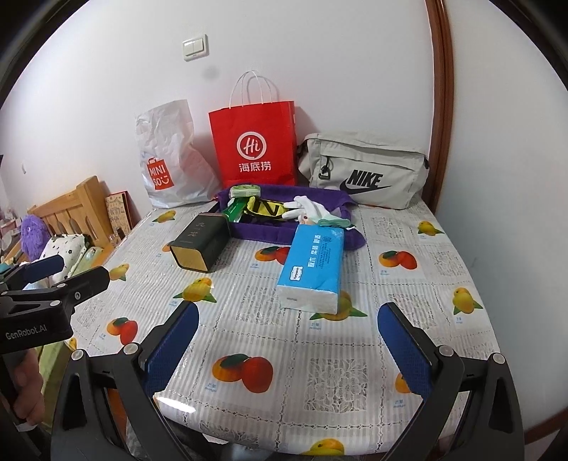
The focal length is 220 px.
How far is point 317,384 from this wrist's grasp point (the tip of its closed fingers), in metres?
0.18

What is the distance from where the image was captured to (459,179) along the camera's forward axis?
0.52 m

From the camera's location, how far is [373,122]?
59.4 centimetres

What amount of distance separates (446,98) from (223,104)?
74.0cm

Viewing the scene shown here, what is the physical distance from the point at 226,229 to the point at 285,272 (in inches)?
8.01

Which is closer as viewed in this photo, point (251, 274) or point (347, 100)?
point (251, 274)

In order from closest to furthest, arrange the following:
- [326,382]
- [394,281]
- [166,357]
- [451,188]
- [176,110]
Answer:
[166,357], [326,382], [394,281], [176,110], [451,188]

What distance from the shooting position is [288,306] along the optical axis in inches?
12.92

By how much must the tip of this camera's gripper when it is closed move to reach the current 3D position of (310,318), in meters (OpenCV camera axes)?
(0.032, 0.080, 0.184)

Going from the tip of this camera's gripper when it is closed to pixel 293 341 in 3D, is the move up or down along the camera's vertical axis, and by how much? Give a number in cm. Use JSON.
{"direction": "down", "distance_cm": 10.5}

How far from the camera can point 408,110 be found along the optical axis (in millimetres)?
547

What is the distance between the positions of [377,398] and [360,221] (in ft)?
1.30

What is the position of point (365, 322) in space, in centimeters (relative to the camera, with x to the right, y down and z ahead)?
(11.5, 12.2, 29.8)

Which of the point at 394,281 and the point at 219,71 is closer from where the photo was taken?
the point at 394,281

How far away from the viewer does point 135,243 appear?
495mm

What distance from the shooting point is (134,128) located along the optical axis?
0.62 metres

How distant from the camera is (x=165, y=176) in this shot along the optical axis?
0.54m

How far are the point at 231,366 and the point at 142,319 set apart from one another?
19.7 centimetres

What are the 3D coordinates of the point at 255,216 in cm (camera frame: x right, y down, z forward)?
(-7.7, -5.7, 49.9)

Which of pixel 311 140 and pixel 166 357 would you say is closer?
pixel 166 357

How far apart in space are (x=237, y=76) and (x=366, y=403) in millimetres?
830

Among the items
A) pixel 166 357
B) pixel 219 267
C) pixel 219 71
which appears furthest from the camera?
pixel 219 71

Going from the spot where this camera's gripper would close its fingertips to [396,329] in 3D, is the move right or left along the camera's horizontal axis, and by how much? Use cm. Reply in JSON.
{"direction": "right", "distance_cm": 5.0}

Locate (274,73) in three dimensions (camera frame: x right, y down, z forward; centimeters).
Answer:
(-4.4, -51.2, 52.4)

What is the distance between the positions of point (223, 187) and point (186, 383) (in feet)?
1.89

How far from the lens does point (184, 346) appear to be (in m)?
0.09

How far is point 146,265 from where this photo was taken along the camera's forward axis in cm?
42.5
